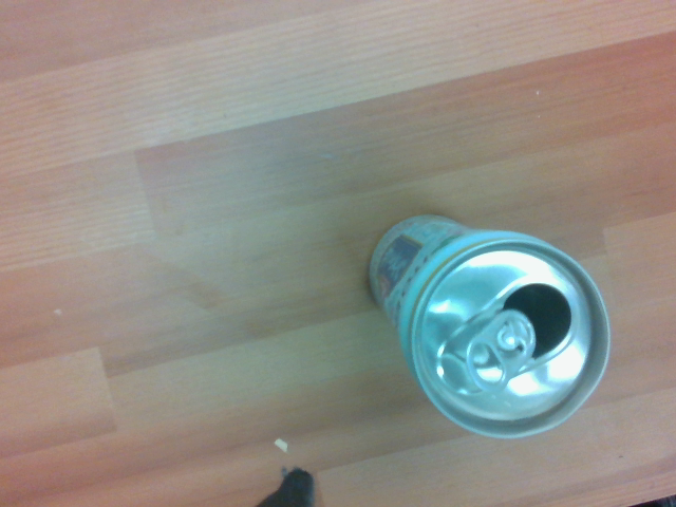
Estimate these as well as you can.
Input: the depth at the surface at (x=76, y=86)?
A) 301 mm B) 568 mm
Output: A)
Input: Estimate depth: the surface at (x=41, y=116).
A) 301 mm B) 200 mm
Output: A)
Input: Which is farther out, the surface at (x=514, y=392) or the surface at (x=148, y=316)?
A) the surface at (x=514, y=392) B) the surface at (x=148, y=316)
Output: B)
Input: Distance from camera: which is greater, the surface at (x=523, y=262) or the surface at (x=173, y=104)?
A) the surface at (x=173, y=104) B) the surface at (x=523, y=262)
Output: A)
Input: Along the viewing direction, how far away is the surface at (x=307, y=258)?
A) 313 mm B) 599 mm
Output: A)
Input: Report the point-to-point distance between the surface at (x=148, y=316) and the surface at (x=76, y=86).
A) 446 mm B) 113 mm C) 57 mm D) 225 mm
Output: B)
